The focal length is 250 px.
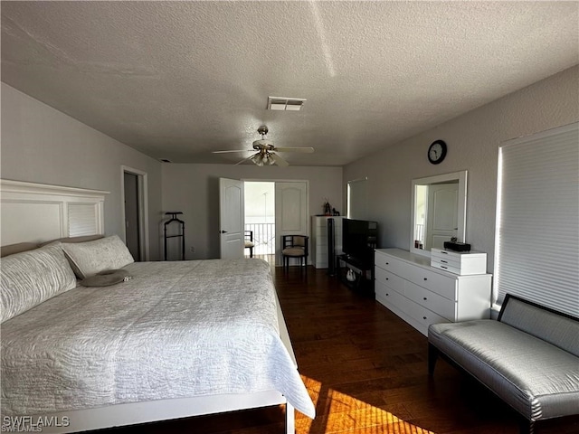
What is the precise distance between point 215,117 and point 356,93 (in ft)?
4.76

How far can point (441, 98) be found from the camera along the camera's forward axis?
224 centimetres

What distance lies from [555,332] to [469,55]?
1.97 m

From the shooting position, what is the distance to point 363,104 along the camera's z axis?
7.74 feet

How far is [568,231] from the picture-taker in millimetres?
1778

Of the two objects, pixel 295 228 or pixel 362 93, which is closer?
pixel 362 93

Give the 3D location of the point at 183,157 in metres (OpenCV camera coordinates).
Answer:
(-2.04, -1.14, 4.88)

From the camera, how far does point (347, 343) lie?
258cm

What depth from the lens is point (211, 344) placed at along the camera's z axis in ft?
4.48

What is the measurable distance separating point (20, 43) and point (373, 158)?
4.41 meters

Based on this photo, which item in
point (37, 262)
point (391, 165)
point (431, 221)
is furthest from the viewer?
point (391, 165)

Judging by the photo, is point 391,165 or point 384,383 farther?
point 391,165

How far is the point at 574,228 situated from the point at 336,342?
82.1 inches

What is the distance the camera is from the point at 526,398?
1346 mm

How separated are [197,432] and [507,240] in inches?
111

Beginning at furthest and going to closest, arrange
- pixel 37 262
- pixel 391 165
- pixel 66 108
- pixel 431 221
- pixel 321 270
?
1. pixel 321 270
2. pixel 391 165
3. pixel 431 221
4. pixel 66 108
5. pixel 37 262

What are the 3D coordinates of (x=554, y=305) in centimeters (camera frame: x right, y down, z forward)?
(197, 66, 188)

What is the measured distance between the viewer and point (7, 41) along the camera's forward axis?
1.44 m

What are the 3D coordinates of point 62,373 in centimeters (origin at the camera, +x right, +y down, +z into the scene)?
(-112, 77, 125)

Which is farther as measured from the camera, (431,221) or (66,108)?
(431,221)

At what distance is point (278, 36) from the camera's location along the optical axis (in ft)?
4.66

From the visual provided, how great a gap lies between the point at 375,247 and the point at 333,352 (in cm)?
225

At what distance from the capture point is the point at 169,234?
5.51 meters
